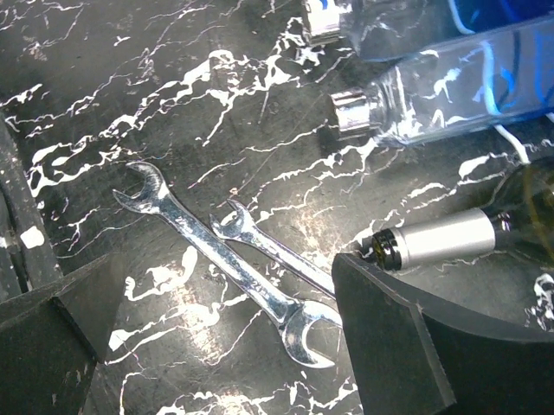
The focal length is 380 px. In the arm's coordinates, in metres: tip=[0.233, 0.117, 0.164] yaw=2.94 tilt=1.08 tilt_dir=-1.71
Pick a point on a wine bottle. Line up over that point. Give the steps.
Wine bottle: pixel (536, 222)
Going straight down, the gripper lands at: (248, 273)
Gap right in the picture ≈ 0.179 m
Gap up in the picture ≈ 0.026 m
Picture right, in the arm's axes = (cos(yaw), sin(yaw)) = (cos(2.94), sin(2.94)) = (-0.980, 0.200)
Picture up, in the arm's axes = (-sin(yaw), cos(yaw)) = (-0.200, -0.980)
Move = gap right * picture right + gap up * picture up = 0.179 * (-0.980, 0.200) + 0.026 * (-0.200, -0.980) = (-0.181, 0.010) m
Goal = tip + move = (0.233, 0.117) + (-0.181, 0.010) = (0.052, 0.127) m
Length of the move = sqrt((-0.181)^2 + 0.010^2) = 0.181 m
Lined up before moving (within 0.02 m)? 0.181 >= 0.02, so no
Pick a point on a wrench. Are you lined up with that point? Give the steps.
Wrench: pixel (294, 313)
Going straight down, the gripper lands at: (248, 273)
Gap right in the picture ≈ 0.035 m
Gap up in the picture ≈ -0.030 m
Picture right, in the arm's axes = (cos(yaw), sin(yaw)) = (cos(2.94), sin(2.94)) = (-0.980, 0.200)
Picture up, in the arm's axes = (-sin(yaw), cos(yaw)) = (-0.200, -0.980)
Move = gap right * picture right + gap up * picture up = 0.035 * (-0.980, 0.200) + (-0.030) * (-0.200, -0.980) = (-0.028, 0.036) m
Goal = tip + move = (0.233, 0.117) + (-0.028, 0.036) = (0.205, 0.153) m
Length of the move = sqrt((-0.028)^2 + 0.036^2) = 0.046 m
Lined up (within 0.02 m)? 0.046 >= 0.02, so no
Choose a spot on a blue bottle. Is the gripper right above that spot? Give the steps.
Blue bottle: pixel (503, 75)
Going straight down, the gripper lands at: (248, 273)
Gap right in the picture ≈ 0.165 m
Gap up in the picture ≈ 0.117 m
Picture right, in the arm's axes = (cos(yaw), sin(yaw)) = (cos(2.94), sin(2.94)) = (-0.980, 0.200)
Picture up, in the arm's axes = (-sin(yaw), cos(yaw)) = (-0.200, -0.980)
Move = gap right * picture right + gap up * picture up = 0.165 * (-0.980, 0.200) + 0.117 * (-0.200, -0.980) = (-0.185, -0.082) m
Goal = tip + move = (0.233, 0.117) + (-0.185, -0.082) = (0.048, 0.035) m
Length of the move = sqrt((-0.185)^2 + (-0.082)^2) = 0.202 m
Lined up (within 0.02 m)? 0.202 >= 0.02, so no
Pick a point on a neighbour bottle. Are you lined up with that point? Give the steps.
Neighbour bottle: pixel (389, 28)
Going straight down, the gripper lands at: (248, 273)
Gap right in the picture ≈ 0.105 m
Gap up in the picture ≈ 0.167 m
Picture right, in the arm's axes = (cos(yaw), sin(yaw)) = (cos(2.94), sin(2.94)) = (-0.980, 0.200)
Picture up, in the arm's axes = (-sin(yaw), cos(yaw)) = (-0.200, -0.980)
Move = gap right * picture right + gap up * picture up = 0.105 * (-0.980, 0.200) + 0.167 * (-0.200, -0.980) = (-0.136, -0.143) m
Goal = tip + move = (0.233, 0.117) + (-0.136, -0.143) = (0.097, -0.026) m
Length of the move = sqrt((-0.136)^2 + (-0.143)^2) = 0.197 m
Lined up (within 0.02 m)? 0.197 >= 0.02, so no
